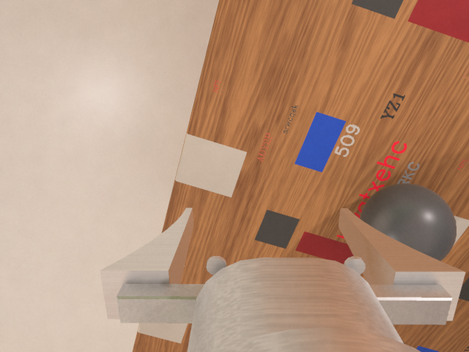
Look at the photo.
> Fingertips: closer than 300 millimetres to the ball at (412, 218)? Yes or no?
Yes
> Still short of the surface at (434, 144) after the jaws advance 190 millimetres straight ahead? Yes or no?
No
> Is the surface at (292, 107) within a radius of 310 millimetres around the gripper fingertips? Yes or no?
Yes
> fingertips to the surface at (424, 171) under 300 millimetres? Yes or no?
Yes
> lateral offset of the surface at (434, 144) from the gripper fingers? Roughly is fine. Tell me briefly.
Maybe 144 millimetres to the right.
